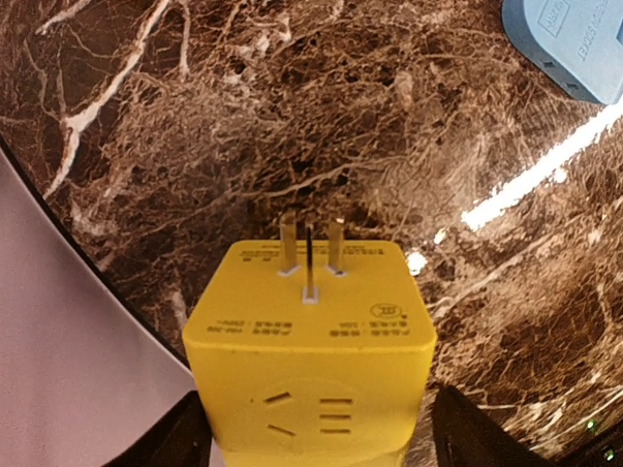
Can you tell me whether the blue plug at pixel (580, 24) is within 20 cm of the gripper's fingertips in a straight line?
yes
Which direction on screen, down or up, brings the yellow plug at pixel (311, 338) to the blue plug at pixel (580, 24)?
up
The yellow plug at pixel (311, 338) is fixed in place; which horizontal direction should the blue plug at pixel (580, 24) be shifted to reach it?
left
